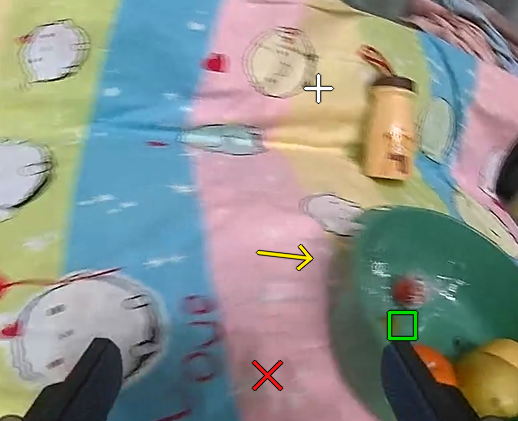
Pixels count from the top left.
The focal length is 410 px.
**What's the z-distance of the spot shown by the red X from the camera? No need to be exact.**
I'd estimate 262 mm.

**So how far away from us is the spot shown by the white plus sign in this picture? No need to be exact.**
About 515 mm.

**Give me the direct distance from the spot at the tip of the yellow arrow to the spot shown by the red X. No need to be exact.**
Looks like 130 mm.

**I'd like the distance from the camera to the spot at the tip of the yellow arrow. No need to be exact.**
Close to 364 mm.

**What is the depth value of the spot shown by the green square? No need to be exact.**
Roughly 331 mm.

